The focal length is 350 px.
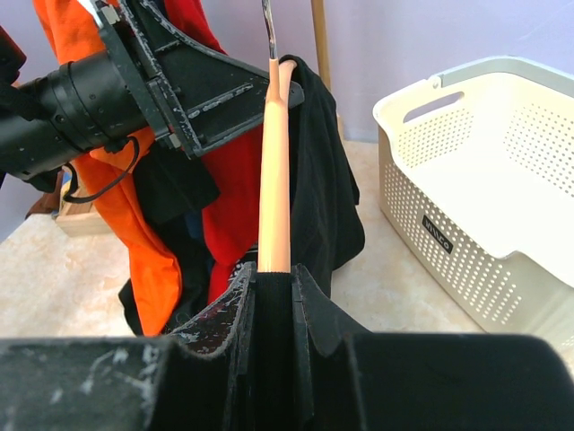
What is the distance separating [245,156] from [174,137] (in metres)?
0.149

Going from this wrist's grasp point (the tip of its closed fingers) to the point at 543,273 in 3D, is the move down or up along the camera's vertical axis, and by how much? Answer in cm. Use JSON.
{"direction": "down", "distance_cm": 3.0}

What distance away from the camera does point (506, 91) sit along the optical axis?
558 millimetres

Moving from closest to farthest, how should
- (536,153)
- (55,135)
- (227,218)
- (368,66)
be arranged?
(55,135)
(227,218)
(536,153)
(368,66)

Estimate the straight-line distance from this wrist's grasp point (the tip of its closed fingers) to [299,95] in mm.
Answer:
132

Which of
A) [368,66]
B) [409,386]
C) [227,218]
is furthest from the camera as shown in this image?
[368,66]

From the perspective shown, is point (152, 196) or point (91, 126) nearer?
point (91, 126)

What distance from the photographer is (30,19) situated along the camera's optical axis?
78.8 cm

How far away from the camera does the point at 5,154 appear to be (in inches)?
8.94

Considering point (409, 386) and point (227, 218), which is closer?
point (409, 386)

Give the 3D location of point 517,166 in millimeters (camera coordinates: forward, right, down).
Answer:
(602, 400, -90)

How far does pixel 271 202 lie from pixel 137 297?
479mm

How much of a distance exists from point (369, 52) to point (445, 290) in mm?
449

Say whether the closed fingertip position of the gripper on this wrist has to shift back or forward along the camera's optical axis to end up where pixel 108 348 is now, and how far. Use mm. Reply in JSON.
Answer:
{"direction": "back", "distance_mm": 116}

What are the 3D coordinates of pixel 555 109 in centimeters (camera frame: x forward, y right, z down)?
(50.6, 39.1, -15.9)

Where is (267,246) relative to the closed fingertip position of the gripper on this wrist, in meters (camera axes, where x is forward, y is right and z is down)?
(-0.014, -0.004, -0.009)

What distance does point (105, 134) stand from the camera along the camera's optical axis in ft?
0.789

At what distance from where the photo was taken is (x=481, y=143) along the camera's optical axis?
0.633 m

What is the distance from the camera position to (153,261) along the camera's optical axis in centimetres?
46.8

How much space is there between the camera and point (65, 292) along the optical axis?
0.630m

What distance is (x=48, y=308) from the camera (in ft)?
2.008

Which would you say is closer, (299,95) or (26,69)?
(299,95)

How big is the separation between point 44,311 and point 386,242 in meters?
0.603

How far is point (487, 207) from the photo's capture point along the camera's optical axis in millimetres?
576

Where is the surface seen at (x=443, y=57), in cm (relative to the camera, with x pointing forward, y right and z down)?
(62.0, 27.9, -28.6)

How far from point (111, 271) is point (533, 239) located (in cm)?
70.8

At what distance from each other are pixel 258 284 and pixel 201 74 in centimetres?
14.9
